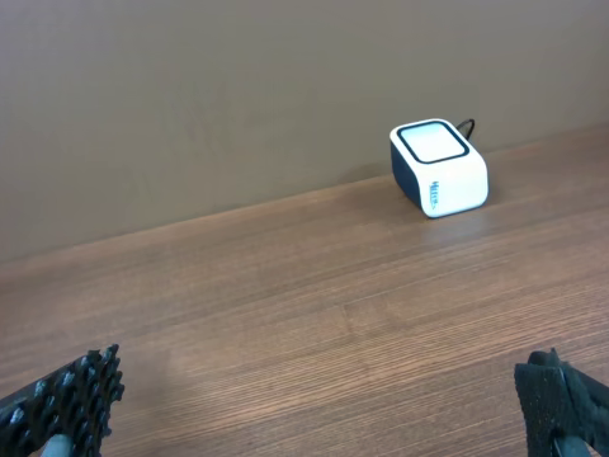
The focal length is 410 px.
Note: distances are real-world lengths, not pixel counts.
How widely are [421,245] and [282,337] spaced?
19.1 centimetres

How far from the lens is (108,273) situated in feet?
1.722

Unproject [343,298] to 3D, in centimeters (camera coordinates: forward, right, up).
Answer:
(40.0, 3.8, -6.9)

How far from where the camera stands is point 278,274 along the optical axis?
455mm

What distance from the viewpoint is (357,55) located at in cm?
56.9

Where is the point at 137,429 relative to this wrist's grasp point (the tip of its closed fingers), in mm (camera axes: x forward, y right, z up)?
(214, -127, -117)

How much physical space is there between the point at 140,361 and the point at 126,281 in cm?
15.4

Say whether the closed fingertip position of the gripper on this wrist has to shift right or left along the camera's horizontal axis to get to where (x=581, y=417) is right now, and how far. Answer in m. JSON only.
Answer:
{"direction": "right", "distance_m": 0.048}

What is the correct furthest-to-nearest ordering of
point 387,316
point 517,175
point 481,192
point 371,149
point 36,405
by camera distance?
point 371,149, point 517,175, point 481,192, point 387,316, point 36,405

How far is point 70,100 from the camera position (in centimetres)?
53.3

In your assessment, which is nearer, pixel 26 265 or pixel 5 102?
pixel 5 102

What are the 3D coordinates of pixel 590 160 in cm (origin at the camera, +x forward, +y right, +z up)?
(56.9, 40.8, 9.7)

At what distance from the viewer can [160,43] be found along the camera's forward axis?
52.1 cm

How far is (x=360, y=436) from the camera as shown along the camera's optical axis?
273 millimetres

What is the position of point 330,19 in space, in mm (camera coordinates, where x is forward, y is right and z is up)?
(543, 35, 276)

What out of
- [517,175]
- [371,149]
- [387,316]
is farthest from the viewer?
[371,149]

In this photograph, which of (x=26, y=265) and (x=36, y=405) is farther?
(x=26, y=265)

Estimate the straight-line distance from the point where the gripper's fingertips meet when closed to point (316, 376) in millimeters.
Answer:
243

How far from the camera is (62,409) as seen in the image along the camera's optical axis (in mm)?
78

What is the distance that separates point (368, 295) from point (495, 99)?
0.429 m

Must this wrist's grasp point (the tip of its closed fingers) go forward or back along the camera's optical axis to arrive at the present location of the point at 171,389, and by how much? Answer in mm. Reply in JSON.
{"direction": "forward", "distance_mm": 243}

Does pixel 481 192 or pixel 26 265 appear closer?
pixel 481 192

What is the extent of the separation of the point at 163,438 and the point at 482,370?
24.0 cm

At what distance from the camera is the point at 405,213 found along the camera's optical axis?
52.8cm

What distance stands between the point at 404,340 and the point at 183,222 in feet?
1.312

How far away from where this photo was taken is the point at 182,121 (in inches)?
22.38

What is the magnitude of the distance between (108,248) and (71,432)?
0.555 m
